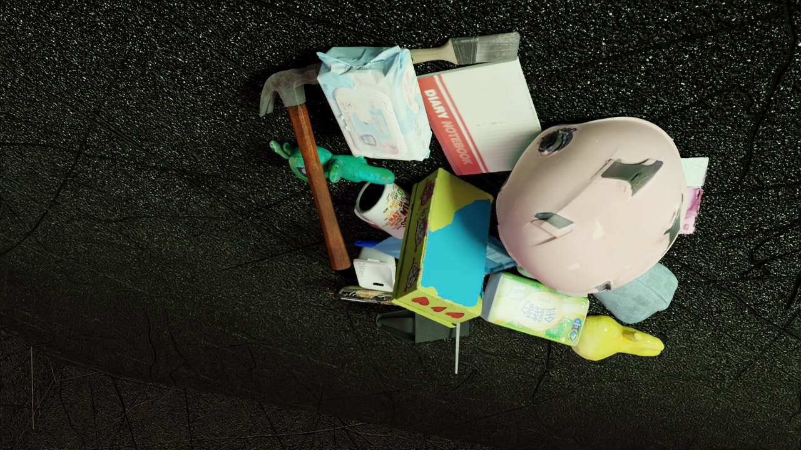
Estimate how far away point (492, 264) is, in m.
1.06
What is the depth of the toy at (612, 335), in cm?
125.2
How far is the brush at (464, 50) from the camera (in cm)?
68.8
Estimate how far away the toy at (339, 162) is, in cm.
89.2
